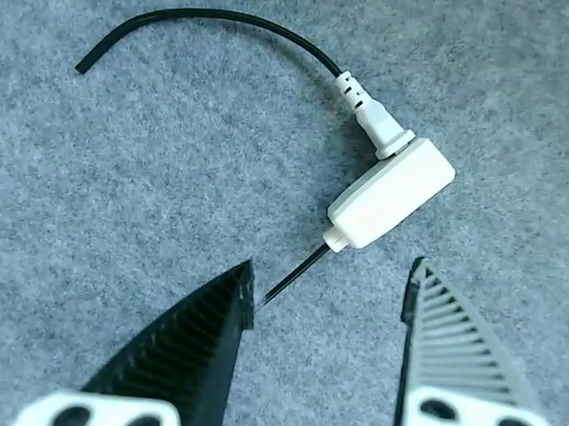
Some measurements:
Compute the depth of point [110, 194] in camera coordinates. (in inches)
I'd say 7.8 in.

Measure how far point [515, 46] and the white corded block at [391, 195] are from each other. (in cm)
That's roughly 9.0 cm.

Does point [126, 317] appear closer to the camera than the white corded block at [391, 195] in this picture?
no

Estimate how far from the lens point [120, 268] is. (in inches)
8.0 in.

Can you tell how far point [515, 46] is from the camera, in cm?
That's 19.0 cm.

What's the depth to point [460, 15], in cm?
Maybe 18.9 cm.

